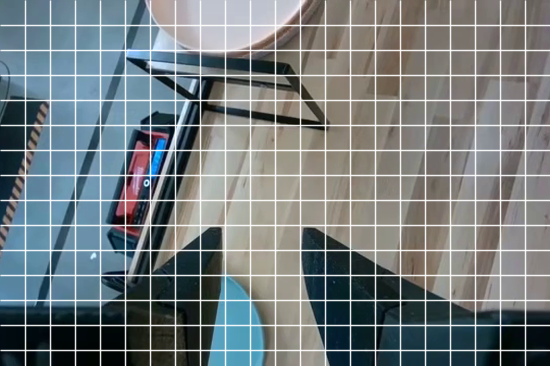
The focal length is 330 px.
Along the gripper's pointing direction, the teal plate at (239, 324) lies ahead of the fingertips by 25 cm.
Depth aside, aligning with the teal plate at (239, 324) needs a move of 1 cm to the left and 27 cm down.
